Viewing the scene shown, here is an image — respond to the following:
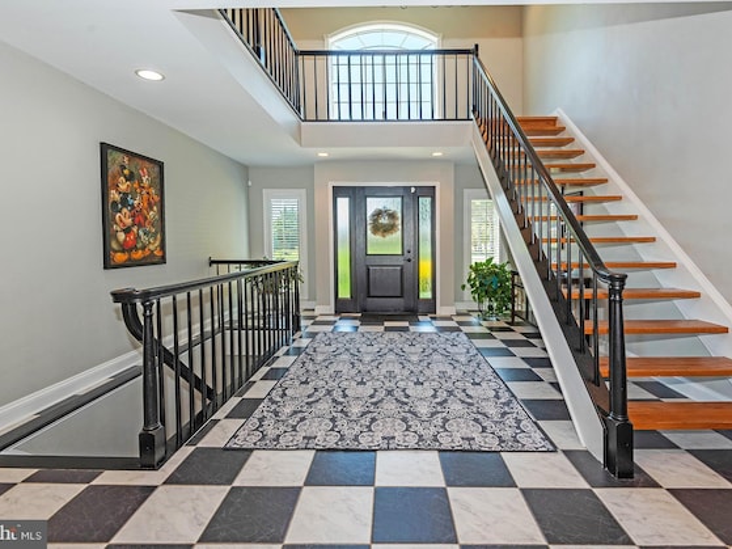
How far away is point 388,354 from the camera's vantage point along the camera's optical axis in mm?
4238

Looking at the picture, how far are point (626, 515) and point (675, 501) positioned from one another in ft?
0.87

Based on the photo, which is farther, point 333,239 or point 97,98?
point 333,239

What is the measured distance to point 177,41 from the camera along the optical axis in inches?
105

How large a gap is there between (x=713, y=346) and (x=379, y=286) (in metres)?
4.50

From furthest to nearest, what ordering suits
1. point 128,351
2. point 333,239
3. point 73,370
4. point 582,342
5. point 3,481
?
1. point 333,239
2. point 128,351
3. point 73,370
4. point 582,342
5. point 3,481

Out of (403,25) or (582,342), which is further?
(403,25)

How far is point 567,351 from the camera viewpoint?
253 cm

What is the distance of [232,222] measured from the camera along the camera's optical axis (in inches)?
257

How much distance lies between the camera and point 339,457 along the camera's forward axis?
2.24 metres

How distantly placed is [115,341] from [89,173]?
4.67 feet

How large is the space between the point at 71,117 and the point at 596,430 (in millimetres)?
3979

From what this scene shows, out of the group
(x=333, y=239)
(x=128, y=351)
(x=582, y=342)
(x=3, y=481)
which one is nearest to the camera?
(x=3, y=481)

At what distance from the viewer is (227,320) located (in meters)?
6.10

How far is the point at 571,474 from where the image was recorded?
6.60ft

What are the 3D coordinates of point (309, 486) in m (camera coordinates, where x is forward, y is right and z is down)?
(1.97, -0.25, 0.94)

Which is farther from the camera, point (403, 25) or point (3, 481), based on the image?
point (403, 25)

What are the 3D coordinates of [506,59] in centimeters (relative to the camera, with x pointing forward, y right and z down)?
(701, 224, -342)

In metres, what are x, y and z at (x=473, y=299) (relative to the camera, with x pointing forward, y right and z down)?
(6.40, 1.57, 0.36)

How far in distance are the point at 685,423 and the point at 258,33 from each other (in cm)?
439

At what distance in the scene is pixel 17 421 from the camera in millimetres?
2779

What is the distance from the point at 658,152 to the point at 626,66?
104cm

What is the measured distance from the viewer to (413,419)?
8.81 ft
